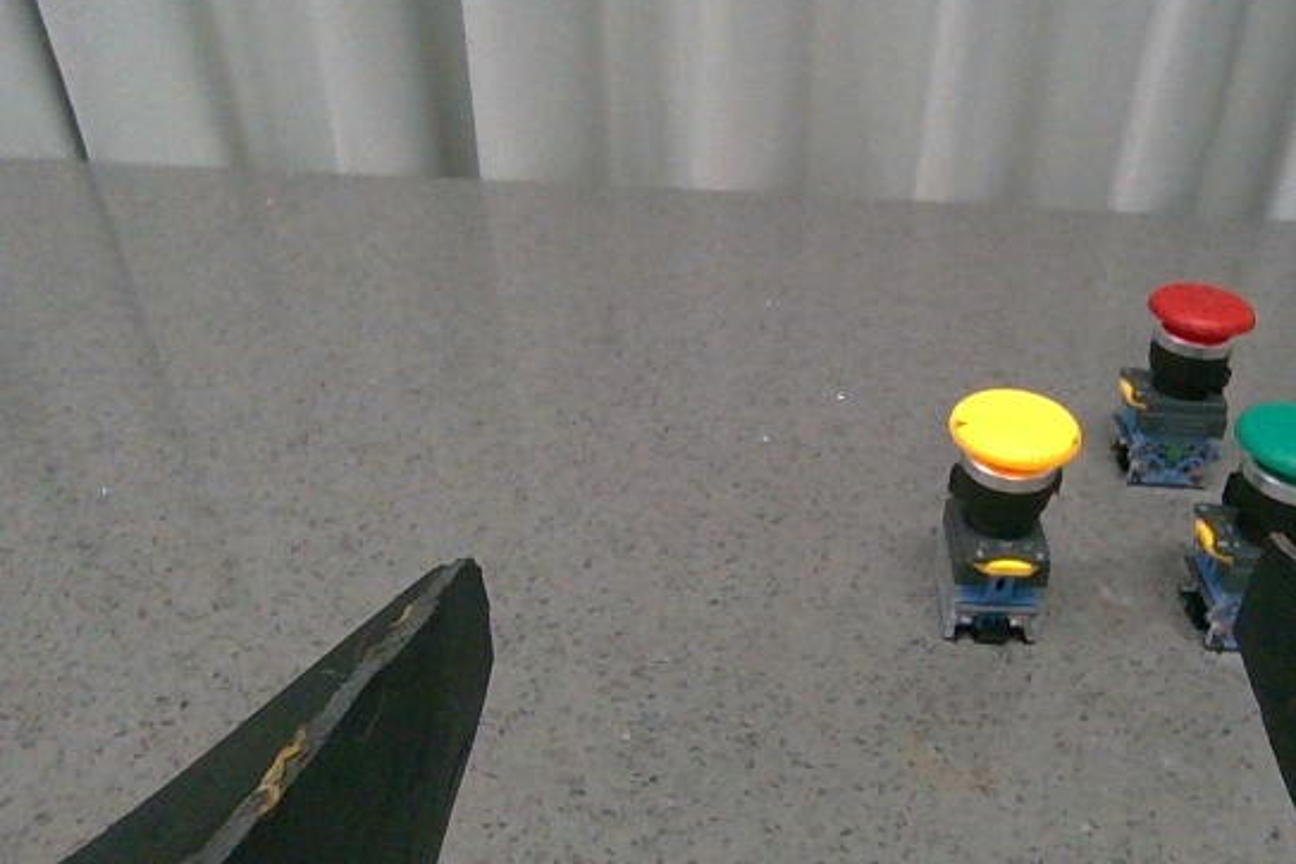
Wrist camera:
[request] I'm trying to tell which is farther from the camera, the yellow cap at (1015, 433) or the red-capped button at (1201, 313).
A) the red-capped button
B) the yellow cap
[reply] A
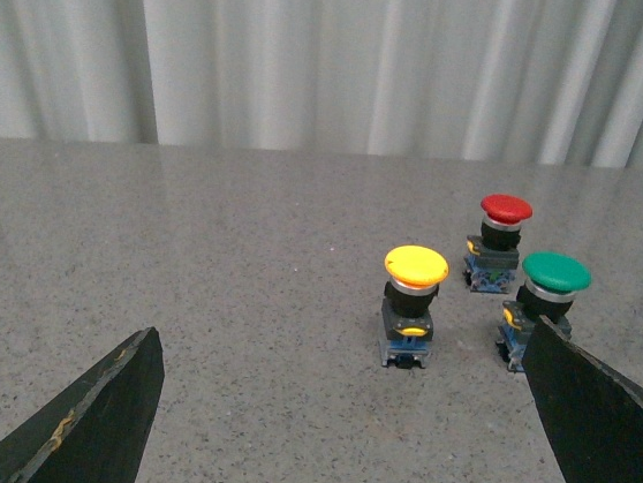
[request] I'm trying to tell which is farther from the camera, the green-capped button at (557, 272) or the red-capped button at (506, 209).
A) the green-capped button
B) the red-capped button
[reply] B
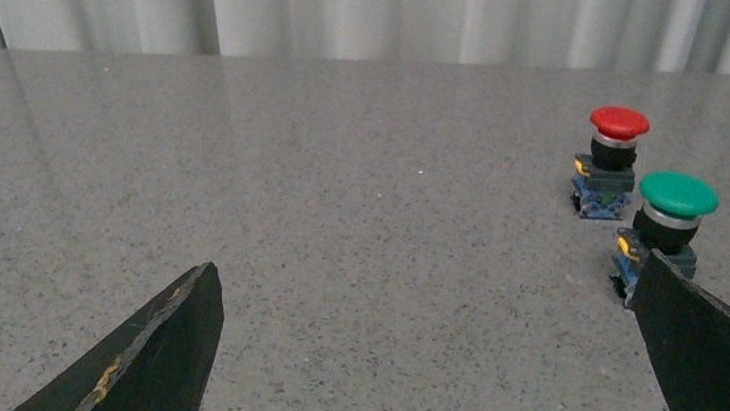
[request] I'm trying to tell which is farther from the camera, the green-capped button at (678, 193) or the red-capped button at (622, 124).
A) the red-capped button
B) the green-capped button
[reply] A
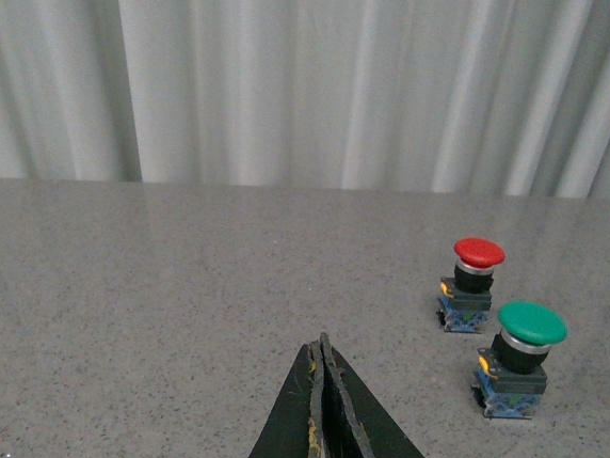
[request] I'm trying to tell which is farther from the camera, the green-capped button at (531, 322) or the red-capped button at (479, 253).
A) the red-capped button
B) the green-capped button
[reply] A
